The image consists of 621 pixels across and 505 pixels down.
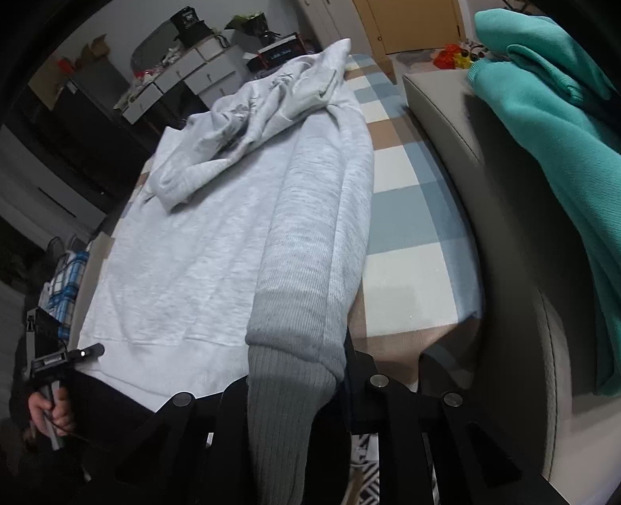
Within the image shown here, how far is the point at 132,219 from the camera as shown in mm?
387

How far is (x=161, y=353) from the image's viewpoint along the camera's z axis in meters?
0.182

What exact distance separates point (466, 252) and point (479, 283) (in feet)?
0.084

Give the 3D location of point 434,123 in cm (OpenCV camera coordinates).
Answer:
(11.9, -12.8, 19.0)

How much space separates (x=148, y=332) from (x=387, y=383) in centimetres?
23.1

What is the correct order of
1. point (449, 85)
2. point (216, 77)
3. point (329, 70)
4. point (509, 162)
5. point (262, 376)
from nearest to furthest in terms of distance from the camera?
point (262, 376) < point (509, 162) < point (449, 85) < point (329, 70) < point (216, 77)

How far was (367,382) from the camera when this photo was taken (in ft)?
0.249

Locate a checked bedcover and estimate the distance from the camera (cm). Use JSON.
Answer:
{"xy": [409, 217], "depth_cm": 18.7}

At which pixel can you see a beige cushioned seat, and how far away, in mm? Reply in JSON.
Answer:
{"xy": [441, 102], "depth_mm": 173}

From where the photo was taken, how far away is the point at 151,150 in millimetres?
1541

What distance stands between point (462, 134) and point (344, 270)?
0.145m

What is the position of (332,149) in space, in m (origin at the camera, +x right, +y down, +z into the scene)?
(0.020, -0.097, 0.214)

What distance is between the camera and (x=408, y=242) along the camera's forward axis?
17.7cm

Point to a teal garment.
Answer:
(555, 162)

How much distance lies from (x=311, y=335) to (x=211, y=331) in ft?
0.398

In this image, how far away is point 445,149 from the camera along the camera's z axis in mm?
186

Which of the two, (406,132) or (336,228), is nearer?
(336,228)

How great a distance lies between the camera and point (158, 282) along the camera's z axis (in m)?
0.243

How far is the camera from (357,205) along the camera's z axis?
0.605 feet

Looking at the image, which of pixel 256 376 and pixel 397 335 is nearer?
pixel 256 376
